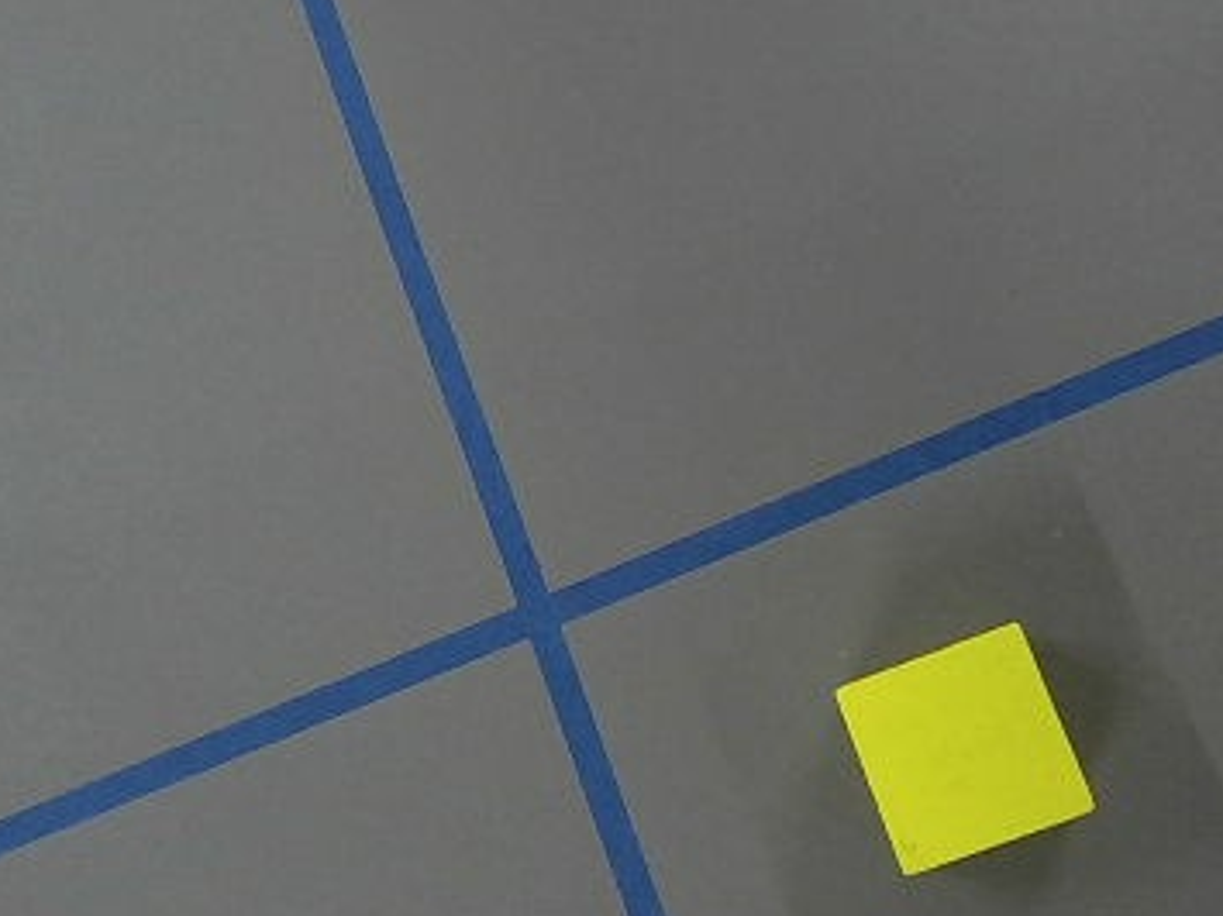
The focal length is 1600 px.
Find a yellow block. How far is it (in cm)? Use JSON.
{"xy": [962, 745], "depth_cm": 40.2}
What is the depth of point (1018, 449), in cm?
46.6
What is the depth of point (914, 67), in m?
0.50
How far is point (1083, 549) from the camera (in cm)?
45.7
